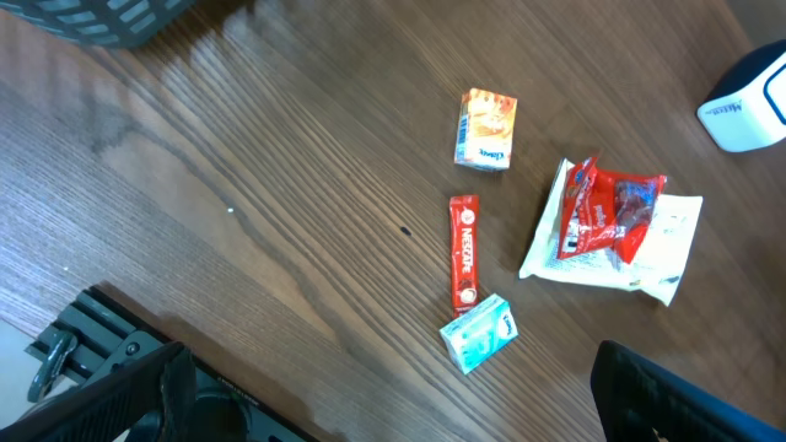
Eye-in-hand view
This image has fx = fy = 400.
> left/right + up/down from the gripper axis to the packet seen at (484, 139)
right 4 in, then down 1 in
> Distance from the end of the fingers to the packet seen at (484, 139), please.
13 in
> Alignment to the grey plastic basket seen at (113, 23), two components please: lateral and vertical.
left 7 in, then up 3 in
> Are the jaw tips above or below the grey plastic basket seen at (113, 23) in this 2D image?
below
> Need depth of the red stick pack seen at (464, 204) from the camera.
16 in
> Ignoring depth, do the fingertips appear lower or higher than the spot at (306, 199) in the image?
lower
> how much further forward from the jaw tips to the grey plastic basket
9 in
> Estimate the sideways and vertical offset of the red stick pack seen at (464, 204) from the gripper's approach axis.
right 3 in, then down 4 in
